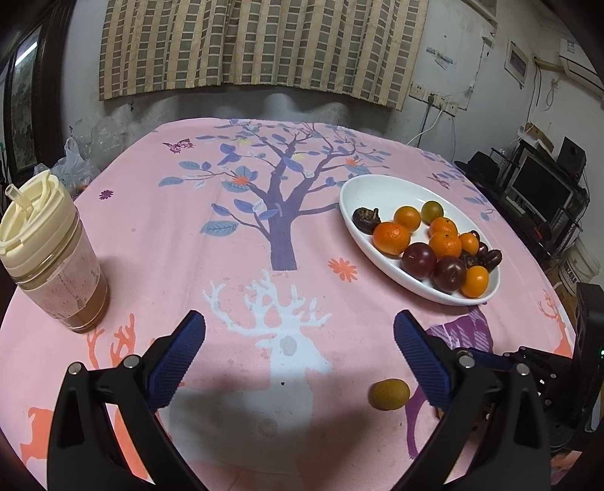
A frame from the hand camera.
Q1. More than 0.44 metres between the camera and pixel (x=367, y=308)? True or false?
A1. False.

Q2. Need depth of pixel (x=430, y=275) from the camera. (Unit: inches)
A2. Seen from the camera, pixel (x=430, y=275) lies at a depth of 9 inches.

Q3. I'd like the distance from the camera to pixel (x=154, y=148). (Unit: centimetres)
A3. Pixel (x=154, y=148) sits 37 centimetres from the camera.

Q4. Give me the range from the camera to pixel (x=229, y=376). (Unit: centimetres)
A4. The z-distance from the camera to pixel (x=229, y=376) is 14 centimetres.

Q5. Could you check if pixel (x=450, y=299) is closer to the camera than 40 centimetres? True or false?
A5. True.

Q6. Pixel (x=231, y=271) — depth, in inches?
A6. Pixel (x=231, y=271) lies at roughly 8 inches from the camera.

